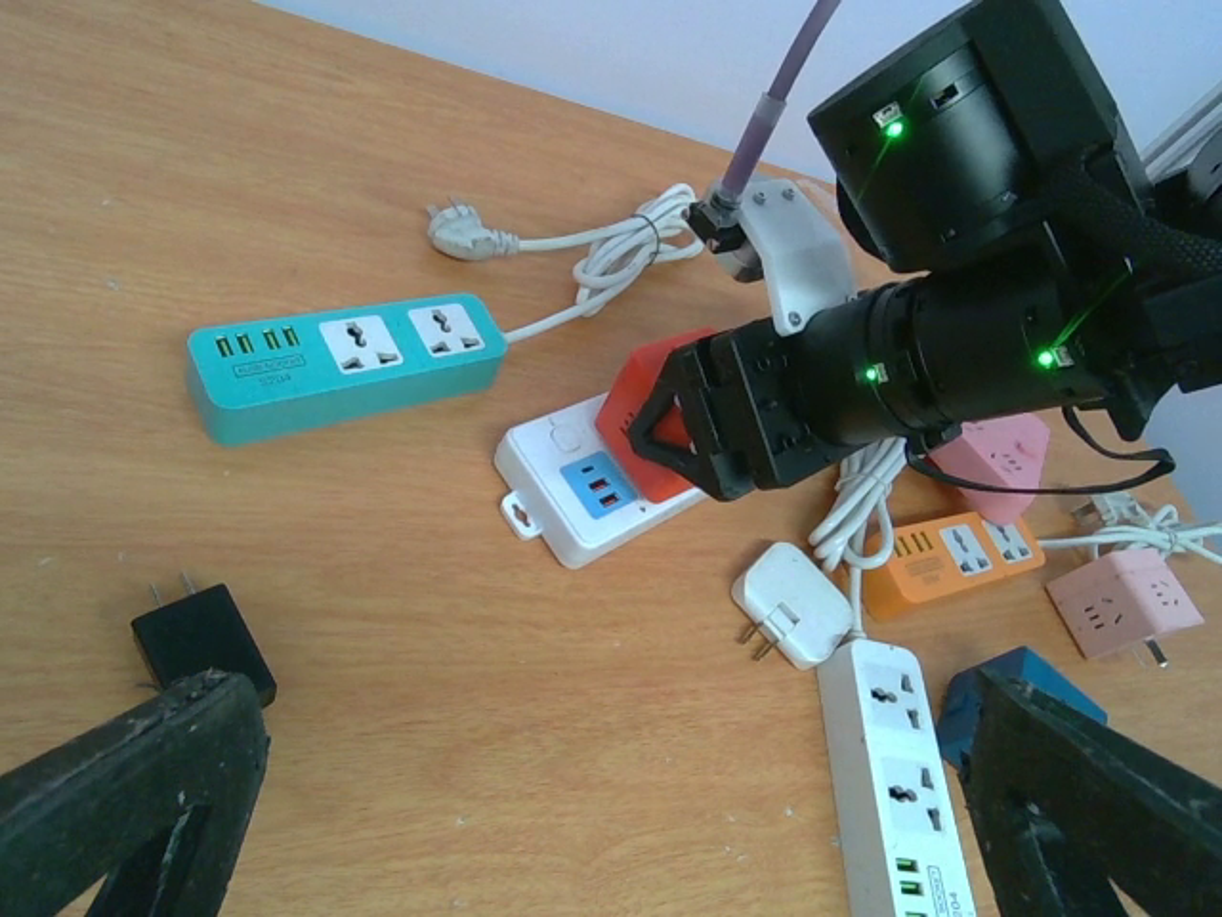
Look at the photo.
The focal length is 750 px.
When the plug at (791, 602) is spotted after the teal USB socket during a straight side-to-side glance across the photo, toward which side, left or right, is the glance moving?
Right.
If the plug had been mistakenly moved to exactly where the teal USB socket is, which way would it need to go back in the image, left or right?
Right.
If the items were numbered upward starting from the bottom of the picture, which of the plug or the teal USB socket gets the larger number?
The teal USB socket.
